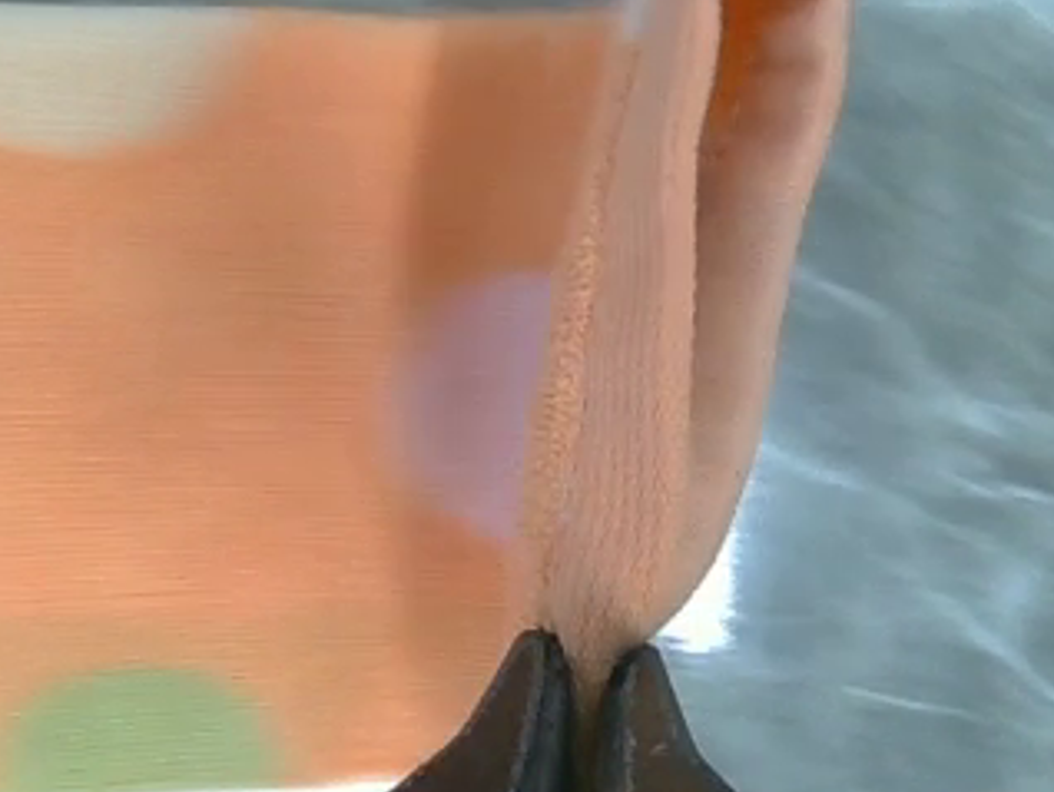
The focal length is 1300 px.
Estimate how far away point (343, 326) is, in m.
0.200
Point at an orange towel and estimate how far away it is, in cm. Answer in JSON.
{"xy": [77, 369], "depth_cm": 19.4}
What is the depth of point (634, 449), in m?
0.138
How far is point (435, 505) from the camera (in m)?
0.212
